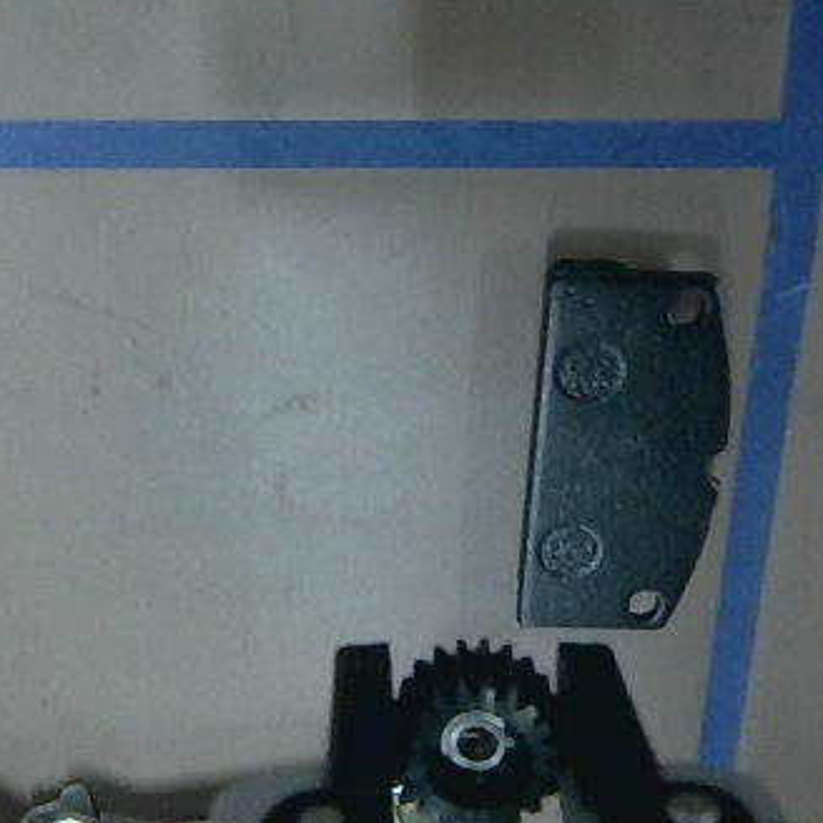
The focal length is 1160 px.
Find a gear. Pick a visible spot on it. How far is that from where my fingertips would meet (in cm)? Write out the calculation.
Where the fingertips would meet: pixel (473, 715), depth ≈ 16.0 cm
Gear: pixel (472, 706), depth ≈ 13.8 cm
Forward = object depth - fingertip depth = 13.8 - 16.0 = -2.2 cm
Right of the fingertips ≈ -0.2 cm
Down from the fingertips ≈ -0.9 cm
Straight-line distance = √(forward² + right² + down²) = √((-2.2)² + (-0.2)² + (-0.9)²) = 2.4 cm
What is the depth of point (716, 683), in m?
0.288
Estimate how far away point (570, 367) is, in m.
0.242
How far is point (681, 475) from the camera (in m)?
0.251
